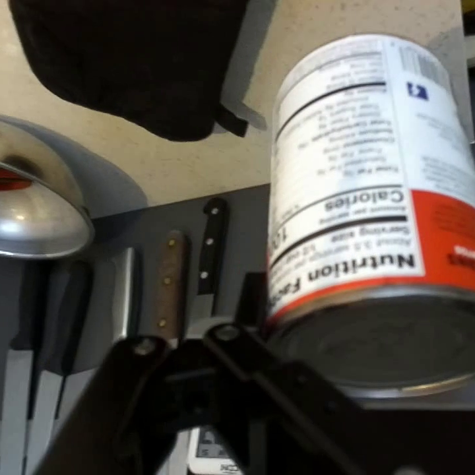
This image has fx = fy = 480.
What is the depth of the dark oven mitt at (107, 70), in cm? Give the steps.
Real span ≈ 13.7 cm
Endpoints: (32, 70), (225, 70)
Span in the image = 225 − 32 = 193 px
Depth = focal length × real span / span in the image = 480 × 13.7 / 193 = 34.1 cm
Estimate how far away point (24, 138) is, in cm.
43.0
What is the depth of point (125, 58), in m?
0.33
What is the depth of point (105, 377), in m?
0.10
